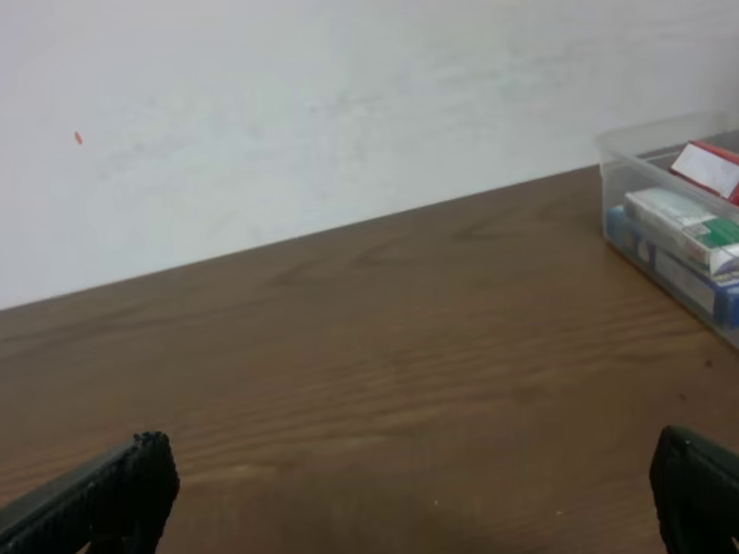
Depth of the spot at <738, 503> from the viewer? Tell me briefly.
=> The range from the camera to the spot at <738, 503> is 6.8 cm.
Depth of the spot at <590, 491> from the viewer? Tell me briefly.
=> The range from the camera to the spot at <590, 491> is 26.1 cm.
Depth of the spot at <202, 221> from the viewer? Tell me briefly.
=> The range from the camera to the spot at <202, 221> is 60.6 cm.
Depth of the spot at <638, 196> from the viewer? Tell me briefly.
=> The range from the camera to the spot at <638, 196> is 39.7 cm.
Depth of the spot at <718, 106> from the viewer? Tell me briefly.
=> The range from the camera to the spot at <718, 106> is 62.4 cm.
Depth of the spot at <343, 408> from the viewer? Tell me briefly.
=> The range from the camera to the spot at <343, 408> is 35.5 cm.
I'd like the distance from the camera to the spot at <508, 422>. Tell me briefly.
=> Looking through the camera, the spot at <508, 422> is about 31.3 cm away.
